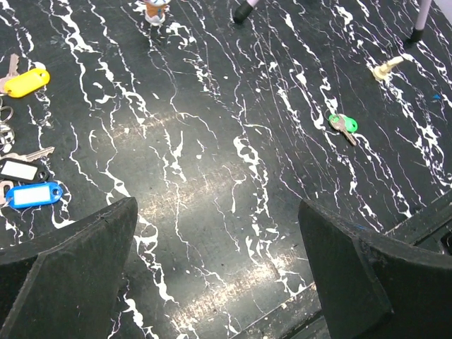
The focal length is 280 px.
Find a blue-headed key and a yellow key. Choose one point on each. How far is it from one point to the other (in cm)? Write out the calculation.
Blue-headed key: at (34, 195), depth ~ 27.5 cm
Yellow key: at (26, 82), depth ~ 30.7 cm
Offset across the image ~ 12.8 cm
Depth offset = 30.7 - 27.5 = 3.2 cm
Distance = sqrt(offset across the image**2 + depth offset**2) = sqrt(12.8**2 + 3.2**2) = 13.2 cm
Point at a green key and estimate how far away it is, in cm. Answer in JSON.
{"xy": [342, 125], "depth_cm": 40.7}
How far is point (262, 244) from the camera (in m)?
0.33
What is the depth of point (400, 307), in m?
0.07
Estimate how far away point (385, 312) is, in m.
0.07
